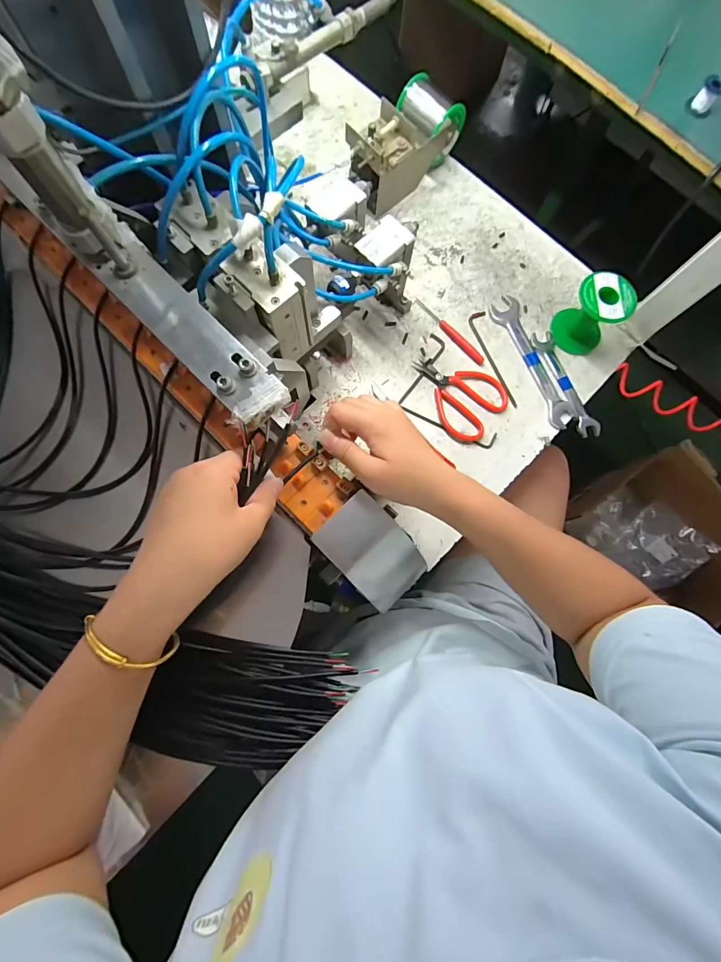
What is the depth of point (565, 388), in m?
0.51
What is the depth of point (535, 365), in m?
0.51
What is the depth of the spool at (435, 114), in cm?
53.9
